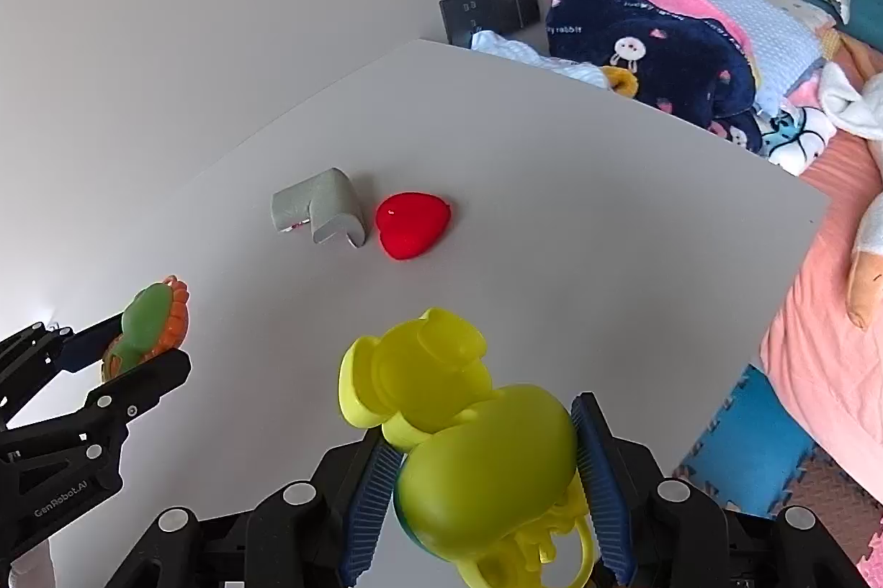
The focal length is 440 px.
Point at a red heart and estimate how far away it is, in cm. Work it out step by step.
Location: (413, 225)
Endpoints: (375, 226), (449, 226)
Size in pixels = 449 − 375 = 74 px
Actual size ≈ 4.5 cm
Distance = focal length × actual size / size in pixels = 440 × 4.5 / 74 = 26.8 cm
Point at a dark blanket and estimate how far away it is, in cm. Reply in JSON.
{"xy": [654, 45], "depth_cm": 44.4}
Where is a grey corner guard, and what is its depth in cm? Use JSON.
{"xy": [319, 207], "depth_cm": 26.7}
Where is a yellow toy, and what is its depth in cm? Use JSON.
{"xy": [459, 427], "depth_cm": 9.8}
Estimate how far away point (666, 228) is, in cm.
25.1
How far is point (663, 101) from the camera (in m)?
0.451
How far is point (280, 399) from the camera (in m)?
0.226
